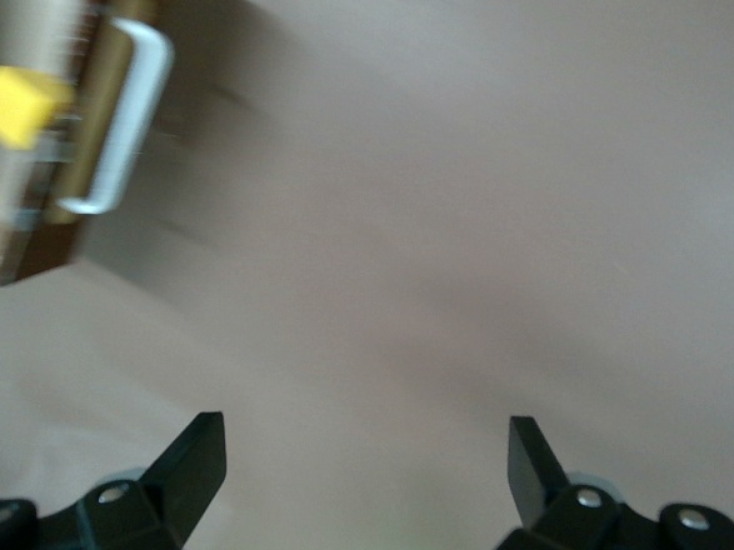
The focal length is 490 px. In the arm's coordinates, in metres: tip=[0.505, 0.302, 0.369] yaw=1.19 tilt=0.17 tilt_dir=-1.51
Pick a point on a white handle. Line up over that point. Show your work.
White handle: at (151, 61)
Where the gripper would land: (443, 241)
Gap right in the image ~ -0.218 m
Gap up in the image ~ 0.168 m
Image right, in the arm's axes = (cos(yaw), sin(yaw)) = (cos(1.19), sin(1.19)) = (0.372, 0.928)
Image up, in the arm's axes = (-sin(yaw), cos(yaw)) = (-0.928, 0.372)
Move = gap right * image right + gap up * image up = -0.218 * (0.372, 0.928) + 0.168 * (-0.928, 0.372) = (-0.237, -0.140) m
New position = tip + move = (0.505, 0.302) + (-0.237, -0.140) = (0.268, 0.162) m
Length of the move = sqrt((-0.237)**2 + (-0.140)**2) = 0.275 m
Lined up before moving (within 0.02 m)? 0.275 >= 0.02, so no
